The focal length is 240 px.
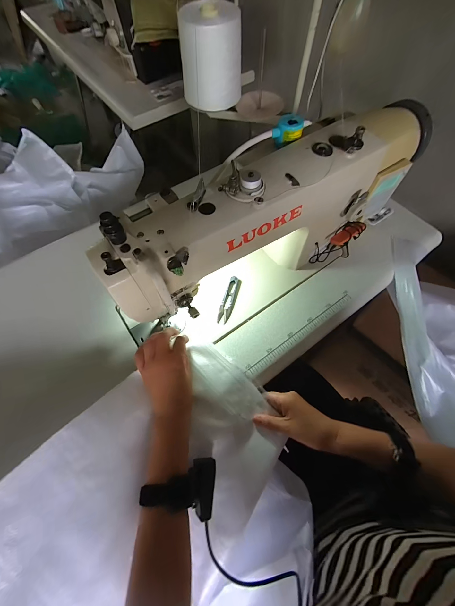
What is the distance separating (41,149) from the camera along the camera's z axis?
0.884 m

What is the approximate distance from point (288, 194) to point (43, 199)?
0.906m

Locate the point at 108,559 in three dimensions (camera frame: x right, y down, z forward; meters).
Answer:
(-0.147, 0.317, 0.302)

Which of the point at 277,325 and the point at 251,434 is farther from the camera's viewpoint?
the point at 277,325

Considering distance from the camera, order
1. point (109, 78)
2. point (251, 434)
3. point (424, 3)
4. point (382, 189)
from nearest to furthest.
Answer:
point (251, 434), point (382, 189), point (424, 3), point (109, 78)

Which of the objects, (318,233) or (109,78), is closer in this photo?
(318,233)

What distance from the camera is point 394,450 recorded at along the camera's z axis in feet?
1.077

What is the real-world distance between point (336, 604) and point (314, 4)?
927mm

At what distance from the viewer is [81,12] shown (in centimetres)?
111.2

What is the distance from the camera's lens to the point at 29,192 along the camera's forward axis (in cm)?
82.6

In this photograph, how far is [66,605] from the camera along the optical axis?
275 millimetres

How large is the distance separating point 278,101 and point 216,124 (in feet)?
2.041

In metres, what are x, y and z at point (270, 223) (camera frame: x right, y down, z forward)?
(0.058, -0.107, 0.331)

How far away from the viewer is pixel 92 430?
0.338 meters

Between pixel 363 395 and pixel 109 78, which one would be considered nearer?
pixel 363 395

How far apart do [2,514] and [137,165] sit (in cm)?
103.3

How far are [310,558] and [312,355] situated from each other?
0.630 m

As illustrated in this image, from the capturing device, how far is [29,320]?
1.788 feet

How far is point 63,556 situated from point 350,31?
0.988 meters

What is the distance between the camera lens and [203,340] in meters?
0.447

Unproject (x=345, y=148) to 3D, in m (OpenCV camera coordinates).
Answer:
(0.168, -0.219, 0.347)

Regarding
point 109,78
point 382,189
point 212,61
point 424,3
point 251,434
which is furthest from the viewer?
point 109,78

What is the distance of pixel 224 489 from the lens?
0.369 m
